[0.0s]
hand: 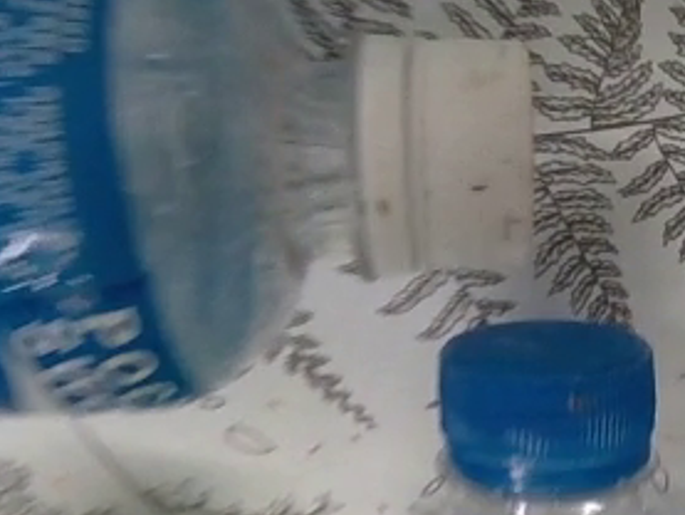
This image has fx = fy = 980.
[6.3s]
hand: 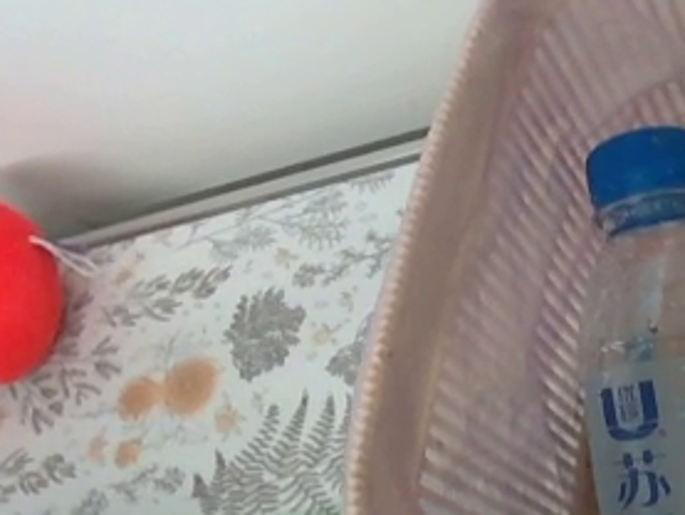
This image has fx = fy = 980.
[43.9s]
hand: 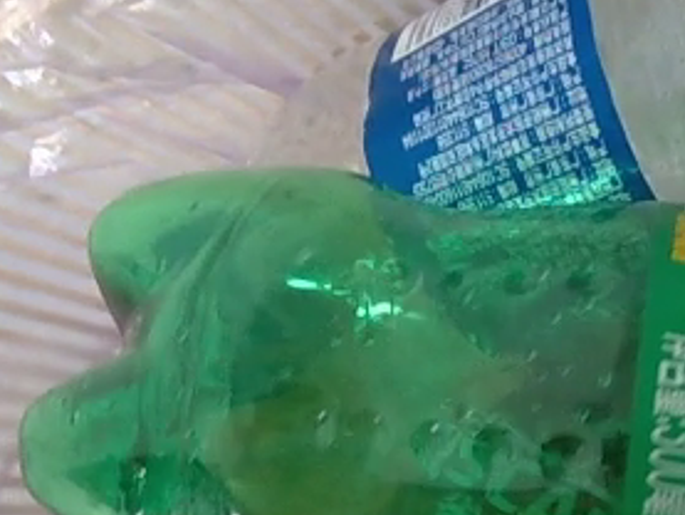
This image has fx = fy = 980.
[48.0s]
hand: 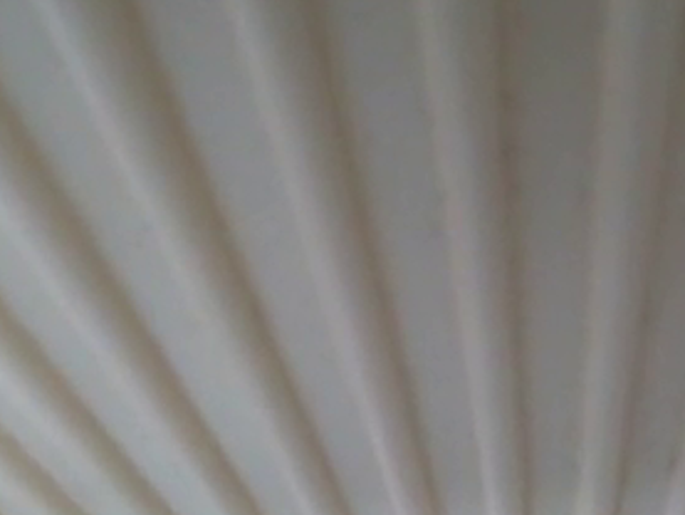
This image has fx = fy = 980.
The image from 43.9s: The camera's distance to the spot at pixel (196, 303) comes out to 106 mm.
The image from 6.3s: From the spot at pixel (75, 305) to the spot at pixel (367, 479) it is 573 mm.
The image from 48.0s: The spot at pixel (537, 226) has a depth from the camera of 52 mm.
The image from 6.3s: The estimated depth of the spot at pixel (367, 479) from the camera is 195 mm.
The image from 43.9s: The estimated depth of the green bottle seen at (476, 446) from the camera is 91 mm.
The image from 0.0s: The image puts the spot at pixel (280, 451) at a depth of 178 mm.
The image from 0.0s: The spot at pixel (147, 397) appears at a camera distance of 123 mm.
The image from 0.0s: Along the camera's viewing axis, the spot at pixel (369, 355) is 172 mm out.
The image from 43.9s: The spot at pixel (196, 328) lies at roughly 105 mm from the camera.
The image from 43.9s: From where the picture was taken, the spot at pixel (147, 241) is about 116 mm away.
